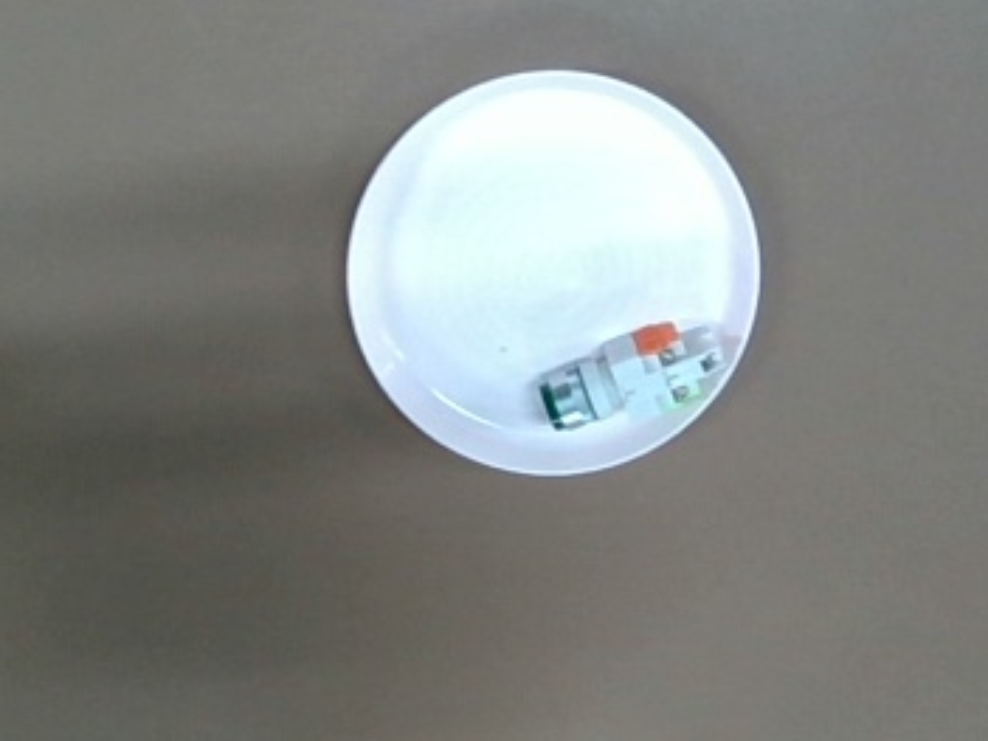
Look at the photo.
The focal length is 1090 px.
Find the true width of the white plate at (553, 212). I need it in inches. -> 7.3
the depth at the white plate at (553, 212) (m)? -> 0.494
